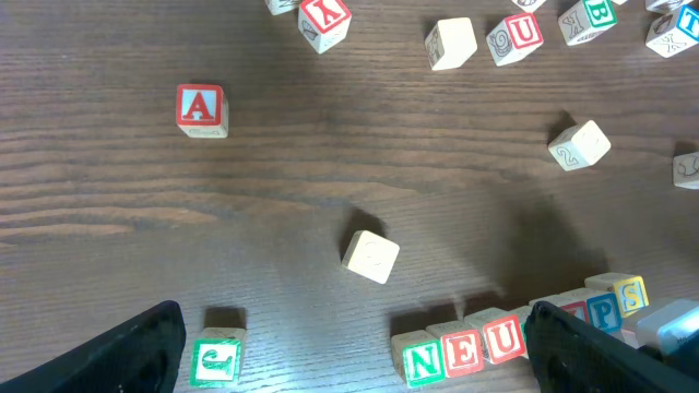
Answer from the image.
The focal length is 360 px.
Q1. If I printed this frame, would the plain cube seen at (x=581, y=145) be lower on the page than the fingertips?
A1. no

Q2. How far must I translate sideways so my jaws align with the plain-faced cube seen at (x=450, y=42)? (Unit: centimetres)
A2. right by 8.1

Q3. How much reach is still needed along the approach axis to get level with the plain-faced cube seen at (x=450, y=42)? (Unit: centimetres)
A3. 24.4

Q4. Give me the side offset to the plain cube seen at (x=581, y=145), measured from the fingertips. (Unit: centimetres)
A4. right by 19.5

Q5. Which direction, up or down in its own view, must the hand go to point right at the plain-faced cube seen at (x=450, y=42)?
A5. up

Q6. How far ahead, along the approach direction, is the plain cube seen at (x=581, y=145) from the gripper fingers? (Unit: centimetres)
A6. 21.7

